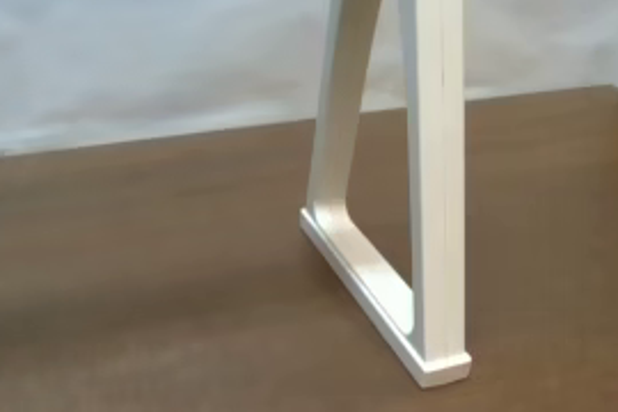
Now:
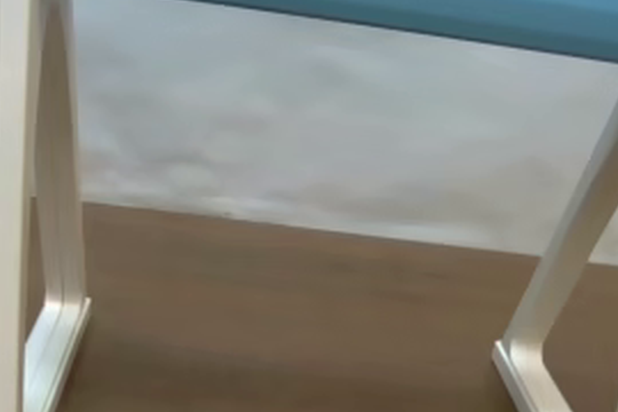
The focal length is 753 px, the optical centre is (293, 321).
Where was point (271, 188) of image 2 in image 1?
[38, 113]
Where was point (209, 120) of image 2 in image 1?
out of view
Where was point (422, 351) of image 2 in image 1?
[229, 240]
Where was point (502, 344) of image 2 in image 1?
[307, 211]
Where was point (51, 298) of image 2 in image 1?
out of view
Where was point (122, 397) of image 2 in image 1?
out of view
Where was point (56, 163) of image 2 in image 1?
out of view
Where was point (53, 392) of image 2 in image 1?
out of view
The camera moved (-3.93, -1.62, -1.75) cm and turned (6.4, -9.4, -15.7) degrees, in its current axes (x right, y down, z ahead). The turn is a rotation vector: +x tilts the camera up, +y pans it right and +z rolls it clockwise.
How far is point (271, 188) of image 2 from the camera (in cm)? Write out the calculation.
In image 1: (38, 113)
Lens distortion: small
With the camera's turn undone = (38, 113) rotated by (-6.4, 9.4, 15.7) degrees = (223, 165)
Shift in x = 223 - 271 = -48 px
Pixels from centre = 223 - 293 = -70 px
Depth = (focal length * move right - pixels from centre * move ahead) / shift = (753 * (-3.93) - (-70) * (-1.75)) / (-48) = (-2959.29 - 122.5) / (-48) = -3081.79 / (-48) = 64.2 cm
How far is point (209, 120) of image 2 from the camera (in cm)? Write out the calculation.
In image 1: out of view, so can't triangulate
Depth by eye: about 60.1 cm
